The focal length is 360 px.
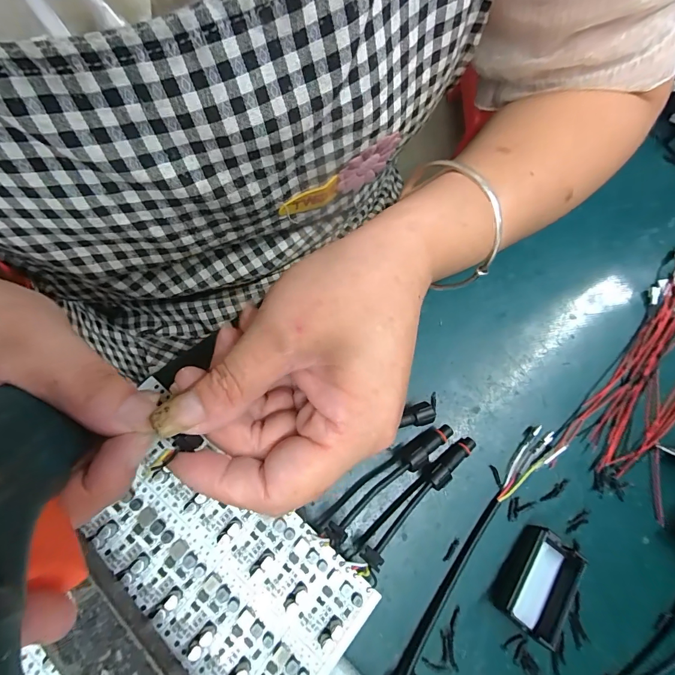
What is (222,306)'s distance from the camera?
260mm

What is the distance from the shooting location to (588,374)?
0.26 metres

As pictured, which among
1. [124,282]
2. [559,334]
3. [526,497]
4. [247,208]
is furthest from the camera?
[559,334]

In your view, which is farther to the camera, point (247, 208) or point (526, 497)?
point (526, 497)

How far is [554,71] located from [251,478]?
0.26 metres

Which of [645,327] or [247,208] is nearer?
[247,208]

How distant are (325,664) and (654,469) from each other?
0.768ft

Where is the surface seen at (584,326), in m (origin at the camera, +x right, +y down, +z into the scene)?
(0.183, -0.008, 0.270)

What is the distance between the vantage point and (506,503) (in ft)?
0.74

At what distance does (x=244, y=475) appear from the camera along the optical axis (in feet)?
0.41

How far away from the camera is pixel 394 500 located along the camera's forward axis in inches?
8.71

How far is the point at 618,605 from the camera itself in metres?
0.21

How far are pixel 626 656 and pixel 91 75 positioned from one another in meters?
0.37

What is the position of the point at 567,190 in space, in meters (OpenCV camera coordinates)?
(0.123, -0.079, 0.196)

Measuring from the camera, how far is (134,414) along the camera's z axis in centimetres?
12.9

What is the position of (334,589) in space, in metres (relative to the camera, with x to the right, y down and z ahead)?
(-0.002, 0.130, 0.189)

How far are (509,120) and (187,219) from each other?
178 mm

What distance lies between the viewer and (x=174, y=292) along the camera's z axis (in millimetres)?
220

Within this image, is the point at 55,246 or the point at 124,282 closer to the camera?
the point at 55,246

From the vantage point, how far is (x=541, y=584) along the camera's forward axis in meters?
0.21

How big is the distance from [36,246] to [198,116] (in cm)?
10.1

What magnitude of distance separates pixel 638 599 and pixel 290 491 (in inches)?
9.37

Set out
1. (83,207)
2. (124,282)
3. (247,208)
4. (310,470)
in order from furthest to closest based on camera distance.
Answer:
(124,282) → (247,208) → (83,207) → (310,470)
